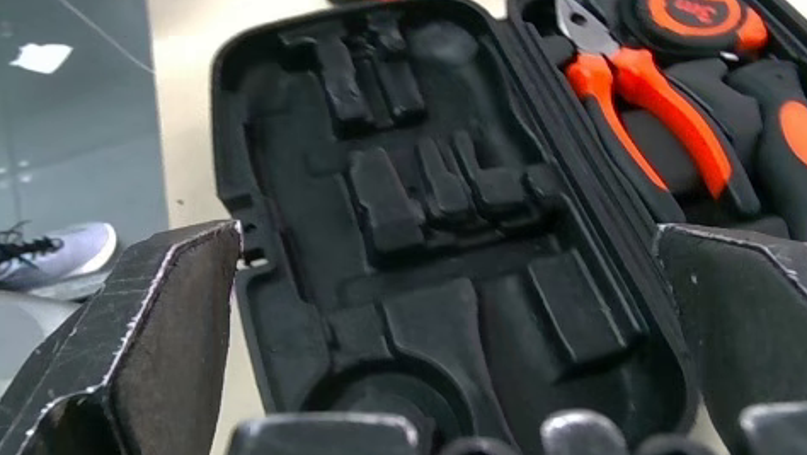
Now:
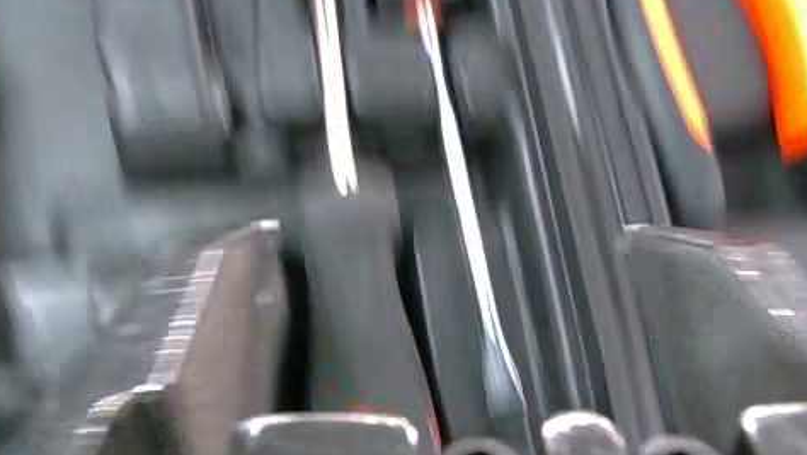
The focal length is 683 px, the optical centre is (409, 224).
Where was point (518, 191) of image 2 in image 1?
[579, 236]
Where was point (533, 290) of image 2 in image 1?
[597, 279]
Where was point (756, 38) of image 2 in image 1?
[683, 145]
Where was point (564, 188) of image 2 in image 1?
[600, 224]
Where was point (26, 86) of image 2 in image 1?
[307, 232]
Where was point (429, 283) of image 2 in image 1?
[543, 285]
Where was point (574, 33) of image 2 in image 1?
[586, 156]
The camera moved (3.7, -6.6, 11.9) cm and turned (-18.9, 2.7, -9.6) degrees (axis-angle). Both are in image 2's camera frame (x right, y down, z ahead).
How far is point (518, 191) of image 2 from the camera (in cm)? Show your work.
Same point in image 1: (579, 236)
Lens distortion: small
With the camera's turn undone = (579, 236) rotated by (18.9, -2.7, 9.6) degrees = (566, 33)
Parallax in y = 33 − 191 = -158 px
Pixels from centre = 33 − 224 = -191 px
Depth = (focal length × move down − pixels from centre × move ahead) ÷ parallax = (683 × (-6.6) − (-191) × 11.9) ÷ (-158) = (-4507.8 − (-2272.9)) ÷ (-158) = -2234.9 ÷ (-158) = 14.1 cm
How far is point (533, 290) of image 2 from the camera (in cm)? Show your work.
Same point in image 1: (597, 279)
Lens distortion: small
With the camera's turn undone = (597, 279) rotated by (18.9, -2.7, 9.6) degrees = (573, 81)
Parallax in y = 81 − 290 = -209 px
Pixels from centre = 81 − 224 = -143 px
Depth = (focal length × move down − pixels from centre × move ahead) ÷ parallax = (683 × (-6.6) − (-143) × 11.9) ÷ (-209) = (-4507.8 − (-1701.7)) ÷ (-209) = -2806.1 ÷ (-209) = 13.4 cm
